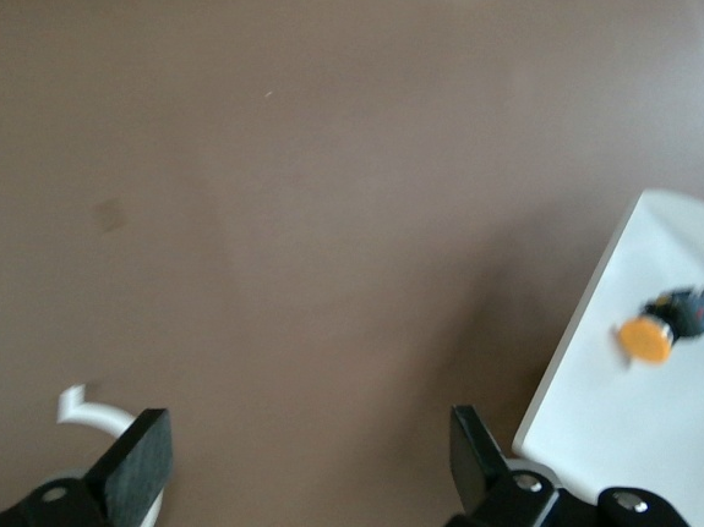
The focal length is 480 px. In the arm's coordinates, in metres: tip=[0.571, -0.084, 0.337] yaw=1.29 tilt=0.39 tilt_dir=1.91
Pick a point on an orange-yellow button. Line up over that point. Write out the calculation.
Orange-yellow button: pixel (645, 336)
Going straight down, the gripper lands at: (228, 342)
Error right in the image: about 0.368 m
Error up in the image: about 0.002 m
Image right, in the arm's axes = (cos(yaw), sin(yaw)) = (cos(1.29), sin(1.29)) = (0.277, 0.961)
Image up, in the arm's axes = (-sin(yaw), cos(yaw)) = (-0.961, 0.277)
Move = error right * image right + error up * image up = 0.368 * (0.277, 0.961) + 0.002 * (-0.961, 0.277) = (0.100, 0.354) m
Target = tip + move = (0.571, -0.084) + (0.100, 0.354) = (0.671, 0.270) m
Length of the move = sqrt(0.100^2 + 0.354^2) = 0.368 m
Already lined up (within 0.02 m)? 0.368 >= 0.02, so no
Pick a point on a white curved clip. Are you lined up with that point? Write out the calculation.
White curved clip: pixel (103, 417)
Going straight down, the gripper lands at: (228, 342)
Error right in the image: about -0.114 m
Error up in the image: about -0.064 m
Image right, in the arm's axes = (cos(yaw), sin(yaw)) = (cos(1.29), sin(1.29)) = (0.277, 0.961)
Image up, in the arm's axes = (-sin(yaw), cos(yaw)) = (-0.961, 0.277)
Move = error right * image right + error up * image up = -0.114 * (0.277, 0.961) + (-0.064) * (-0.961, 0.277) = (0.030, -0.127) m
Target = tip + move = (0.571, -0.084) + (0.030, -0.127) = (0.601, -0.211) m
Length of the move = sqrt(0.030^2 + (-0.127)^2) = 0.130 m
Lined up (within 0.02 m)? 0.130 >= 0.02, so no
